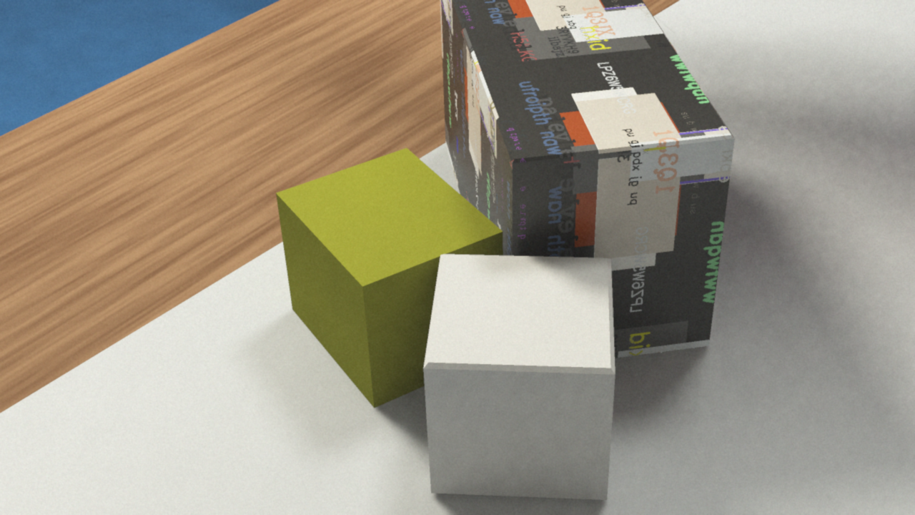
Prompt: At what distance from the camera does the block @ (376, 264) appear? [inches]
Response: 13.6 in

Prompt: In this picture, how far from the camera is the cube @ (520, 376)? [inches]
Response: 12.1 in

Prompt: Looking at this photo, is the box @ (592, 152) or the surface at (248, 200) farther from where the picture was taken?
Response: the surface at (248, 200)

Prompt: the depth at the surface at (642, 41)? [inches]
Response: 15.1 in

